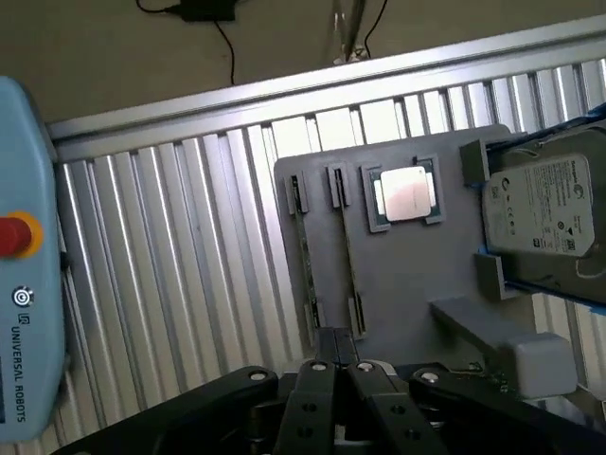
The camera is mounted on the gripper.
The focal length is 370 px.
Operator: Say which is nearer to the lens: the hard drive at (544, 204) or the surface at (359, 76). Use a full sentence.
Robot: In this photo, of the hard drive at (544, 204) and the surface at (359, 76), the one closer to the camera is the hard drive at (544, 204).
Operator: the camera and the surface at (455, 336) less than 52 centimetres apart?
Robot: Yes.
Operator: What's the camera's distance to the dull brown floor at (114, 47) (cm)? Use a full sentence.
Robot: Looking through the camera, the dull brown floor at (114, 47) is about 116.8 centimetres away.
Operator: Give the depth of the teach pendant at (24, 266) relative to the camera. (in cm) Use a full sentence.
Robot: The teach pendant at (24, 266) sits 29.1 centimetres from the camera.
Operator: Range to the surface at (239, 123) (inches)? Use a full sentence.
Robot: The camera is separated from the surface at (239, 123) by 12.9 inches.
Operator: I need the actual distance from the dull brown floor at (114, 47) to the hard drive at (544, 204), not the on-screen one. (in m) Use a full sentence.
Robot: The real-world distance between the dull brown floor at (114, 47) and the hard drive at (544, 204) is approximately 1.323 metres.
